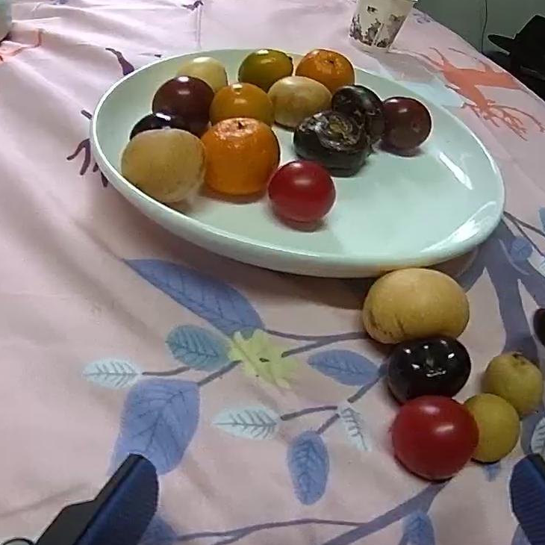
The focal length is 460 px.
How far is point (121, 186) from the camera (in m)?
0.182
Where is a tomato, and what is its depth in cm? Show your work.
Pixel: (434, 433)
Edge pixels: (412, 472), (454, 401)
Span in pixels = √((454 - 412)² + (472 - 401)²) = 82 px
Actual span ≈ 3.0 cm
Depth = focal length × actual span / span in pixels = 460 × 3.0 / 82 = 16.8 cm
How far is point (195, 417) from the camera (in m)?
0.161
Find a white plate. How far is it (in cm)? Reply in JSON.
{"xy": [425, 207], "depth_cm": 27.6}
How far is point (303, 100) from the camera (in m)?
0.280
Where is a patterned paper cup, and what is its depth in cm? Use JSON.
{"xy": [384, 8], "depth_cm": 43.1}
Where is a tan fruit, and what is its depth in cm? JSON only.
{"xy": [164, 163], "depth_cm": 18.9}
